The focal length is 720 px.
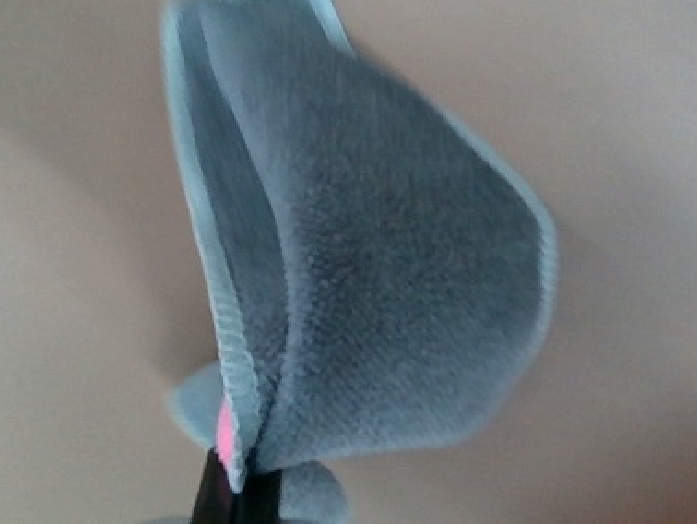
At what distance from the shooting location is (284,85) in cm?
21.7

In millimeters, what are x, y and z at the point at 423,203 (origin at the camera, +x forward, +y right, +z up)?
(224, 23, 18)

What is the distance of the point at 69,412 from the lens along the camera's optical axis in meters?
0.303

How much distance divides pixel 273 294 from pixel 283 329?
0.012 m

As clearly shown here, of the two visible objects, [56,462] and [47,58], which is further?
[56,462]

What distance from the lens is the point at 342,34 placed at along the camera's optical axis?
220mm

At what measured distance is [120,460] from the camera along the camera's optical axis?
0.313 meters

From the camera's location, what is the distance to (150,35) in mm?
224

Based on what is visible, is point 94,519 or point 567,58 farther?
point 94,519

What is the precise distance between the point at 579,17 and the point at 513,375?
121mm

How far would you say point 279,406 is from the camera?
163mm

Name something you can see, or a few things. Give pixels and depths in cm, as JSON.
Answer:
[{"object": "cloth", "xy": [356, 277], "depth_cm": 20.4}]

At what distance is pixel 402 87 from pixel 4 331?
0.619ft

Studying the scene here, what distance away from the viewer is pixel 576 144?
23.2 cm

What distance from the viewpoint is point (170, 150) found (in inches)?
9.54

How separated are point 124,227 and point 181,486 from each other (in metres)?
0.128

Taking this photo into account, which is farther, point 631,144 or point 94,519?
point 94,519

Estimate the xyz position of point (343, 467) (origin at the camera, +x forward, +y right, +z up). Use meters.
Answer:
(0.302, -0.002, -0.086)
